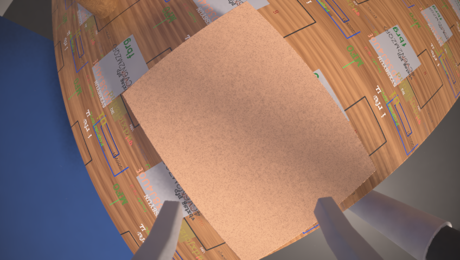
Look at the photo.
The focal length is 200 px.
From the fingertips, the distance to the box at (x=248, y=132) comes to ninety-one millimetres.
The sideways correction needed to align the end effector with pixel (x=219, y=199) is nineteen millimetres left.
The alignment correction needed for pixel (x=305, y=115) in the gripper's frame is fifty-eight millimetres right and eighteen millimetres up.
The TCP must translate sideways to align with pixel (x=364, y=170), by one hundred twenty-two millimetres right.
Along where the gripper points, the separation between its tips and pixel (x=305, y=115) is ninety-two millimetres.
